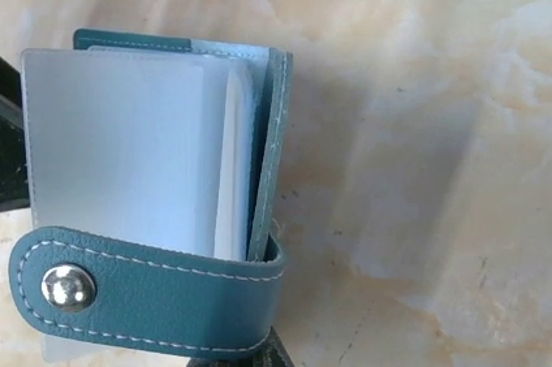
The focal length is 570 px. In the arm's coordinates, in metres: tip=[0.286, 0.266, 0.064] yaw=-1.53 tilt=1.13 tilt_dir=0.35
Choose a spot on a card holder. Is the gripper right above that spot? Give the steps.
Card holder: at (108, 289)
Spot straight below the gripper: (245, 337)
Offset right in the picture ~ 0.008 m, ignoring height (the point only appears left of the landing spot because of the viewpoint)
Offset up in the picture ~ 0.006 m
Picture right, in the arm's axes = (cos(yaw), sin(yaw)) = (cos(-1.53), sin(-1.53)) = (0.041, -0.999)
Picture up, in the arm's axes = (-sin(yaw), cos(yaw)) = (0.999, 0.041)
Move = offset right * picture right + offset up * picture up = 0.008 * (0.041, -0.999) + 0.006 * (0.999, 0.041) = (0.006, -0.008) m
Target = tip + move = (0.286, 0.266) + (0.006, -0.008) = (0.292, 0.258) m
Distance to move = sqrt(0.006**2 + (-0.008)**2) = 0.010 m
Lined up (within 0.02 m)? 0.010 < 0.02, so yes
